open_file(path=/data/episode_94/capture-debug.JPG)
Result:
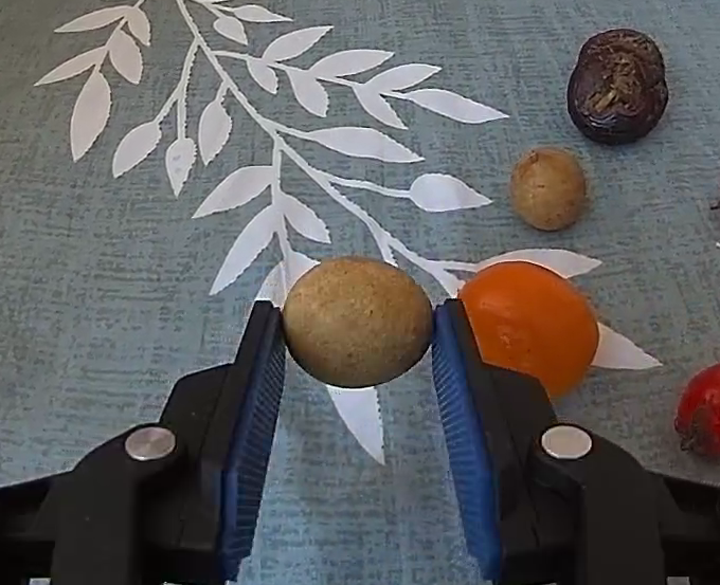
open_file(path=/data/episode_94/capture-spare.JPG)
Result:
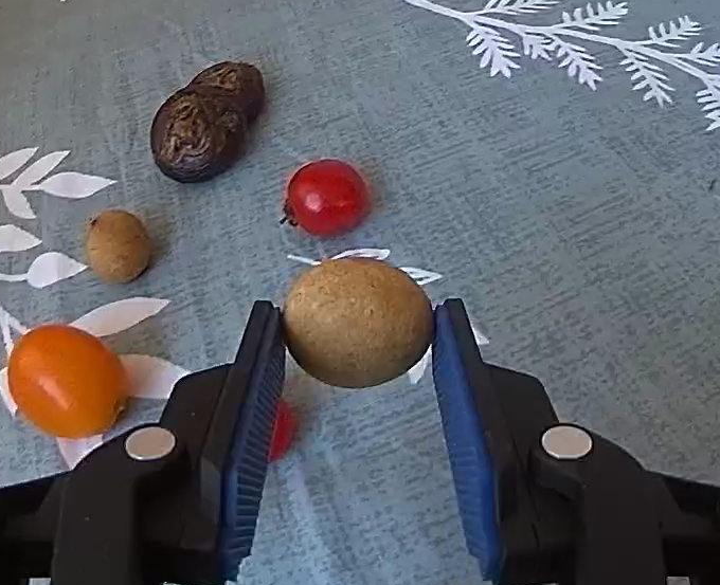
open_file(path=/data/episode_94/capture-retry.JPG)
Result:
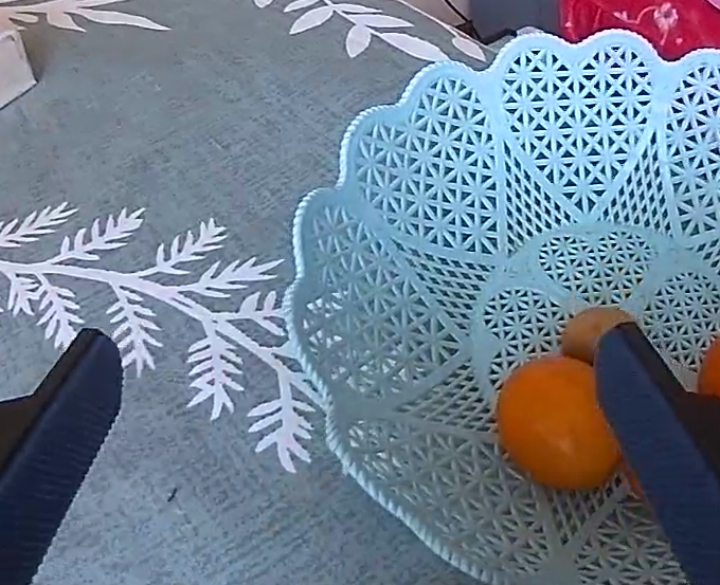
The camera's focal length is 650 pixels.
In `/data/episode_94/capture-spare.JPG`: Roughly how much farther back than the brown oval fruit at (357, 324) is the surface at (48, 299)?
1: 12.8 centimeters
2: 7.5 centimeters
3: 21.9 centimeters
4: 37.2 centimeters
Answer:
1
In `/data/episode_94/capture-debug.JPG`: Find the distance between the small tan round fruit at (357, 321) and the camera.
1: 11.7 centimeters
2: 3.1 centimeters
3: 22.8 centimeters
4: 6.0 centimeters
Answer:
1
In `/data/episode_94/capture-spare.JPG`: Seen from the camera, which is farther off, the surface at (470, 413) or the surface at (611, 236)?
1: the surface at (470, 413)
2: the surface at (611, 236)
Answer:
2
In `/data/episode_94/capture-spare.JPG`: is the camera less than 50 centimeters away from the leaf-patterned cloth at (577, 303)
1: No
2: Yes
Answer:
2
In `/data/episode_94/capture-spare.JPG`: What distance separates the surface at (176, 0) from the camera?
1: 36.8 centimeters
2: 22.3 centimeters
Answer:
1
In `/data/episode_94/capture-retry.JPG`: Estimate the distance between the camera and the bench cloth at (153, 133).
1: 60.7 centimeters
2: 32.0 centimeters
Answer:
2
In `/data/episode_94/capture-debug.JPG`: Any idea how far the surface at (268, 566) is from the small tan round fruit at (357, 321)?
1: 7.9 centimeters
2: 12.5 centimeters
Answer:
1
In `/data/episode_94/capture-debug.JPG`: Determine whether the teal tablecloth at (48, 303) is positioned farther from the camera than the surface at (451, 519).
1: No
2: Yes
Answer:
2
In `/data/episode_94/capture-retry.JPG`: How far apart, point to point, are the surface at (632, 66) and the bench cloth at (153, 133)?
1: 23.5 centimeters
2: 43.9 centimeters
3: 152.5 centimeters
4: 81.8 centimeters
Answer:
1
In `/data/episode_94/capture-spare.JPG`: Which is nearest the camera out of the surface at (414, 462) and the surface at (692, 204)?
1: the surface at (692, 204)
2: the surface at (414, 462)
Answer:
2
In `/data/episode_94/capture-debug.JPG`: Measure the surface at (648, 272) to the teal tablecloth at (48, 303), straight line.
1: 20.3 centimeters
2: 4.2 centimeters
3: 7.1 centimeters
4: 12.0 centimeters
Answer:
1
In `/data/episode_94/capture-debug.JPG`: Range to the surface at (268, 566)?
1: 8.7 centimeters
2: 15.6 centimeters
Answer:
2
